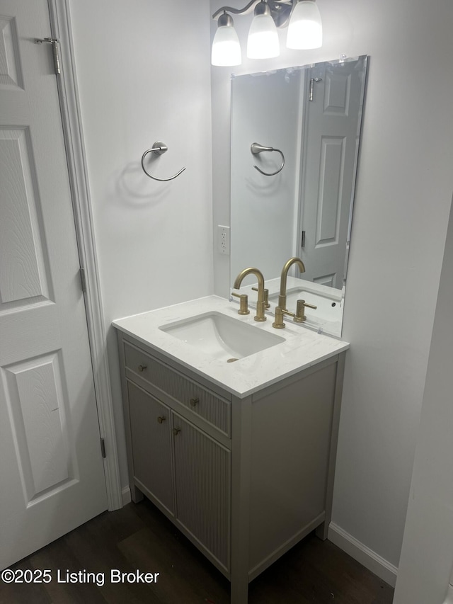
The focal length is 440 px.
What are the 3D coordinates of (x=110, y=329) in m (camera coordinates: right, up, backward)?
(-0.48, -0.11, -1.83)

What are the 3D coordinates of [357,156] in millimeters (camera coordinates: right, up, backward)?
(430, 475, -1438)

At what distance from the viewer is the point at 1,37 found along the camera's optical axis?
4.47ft

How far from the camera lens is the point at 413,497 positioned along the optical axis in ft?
2.57

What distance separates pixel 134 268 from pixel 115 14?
3.05 ft

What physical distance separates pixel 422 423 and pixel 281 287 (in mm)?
1060

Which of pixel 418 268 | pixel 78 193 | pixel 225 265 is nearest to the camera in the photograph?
pixel 418 268

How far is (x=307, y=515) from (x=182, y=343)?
843 mm

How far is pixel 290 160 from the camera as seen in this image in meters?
1.71

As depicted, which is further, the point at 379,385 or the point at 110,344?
the point at 110,344

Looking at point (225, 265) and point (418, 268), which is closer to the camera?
point (418, 268)

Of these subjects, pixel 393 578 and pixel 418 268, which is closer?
pixel 418 268

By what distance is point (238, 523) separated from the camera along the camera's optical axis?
4.74ft

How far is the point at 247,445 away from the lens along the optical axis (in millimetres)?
1378

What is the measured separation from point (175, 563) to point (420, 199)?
161 centimetres

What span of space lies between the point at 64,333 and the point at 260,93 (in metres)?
1.22

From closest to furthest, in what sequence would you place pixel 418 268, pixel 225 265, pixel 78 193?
pixel 418 268, pixel 78 193, pixel 225 265

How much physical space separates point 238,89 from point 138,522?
1900mm

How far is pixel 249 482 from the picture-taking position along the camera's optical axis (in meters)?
1.43

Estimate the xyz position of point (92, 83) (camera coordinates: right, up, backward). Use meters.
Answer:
(-0.48, 0.78, -1.57)

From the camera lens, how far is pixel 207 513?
1.58m

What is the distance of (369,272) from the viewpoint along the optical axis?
1.50m

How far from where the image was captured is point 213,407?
1.43 metres
